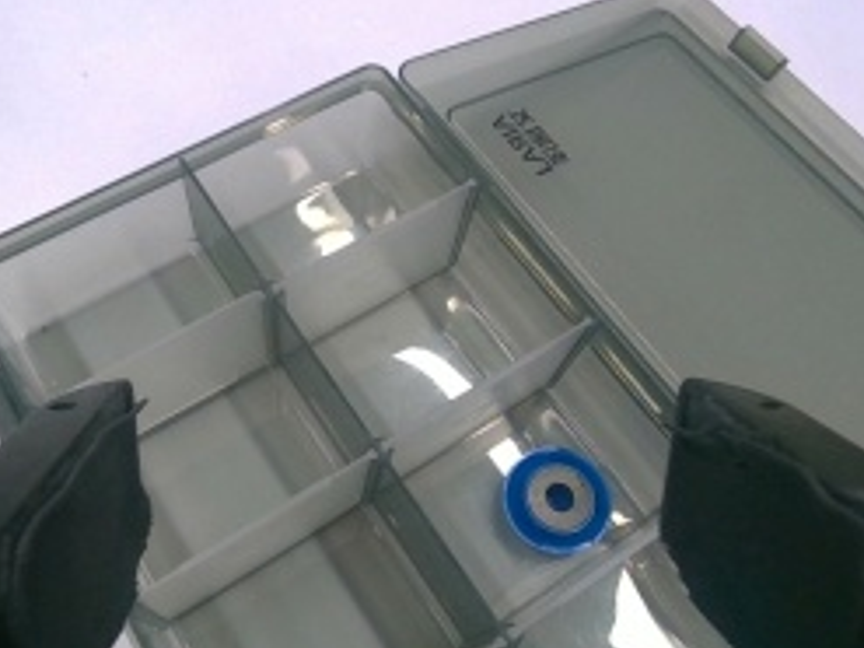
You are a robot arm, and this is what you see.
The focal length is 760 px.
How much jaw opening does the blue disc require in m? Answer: I'd say 0.028m.
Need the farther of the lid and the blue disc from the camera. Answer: It would be the lid.
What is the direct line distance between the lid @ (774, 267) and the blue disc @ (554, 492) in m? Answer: About 0.107m, straight-line.
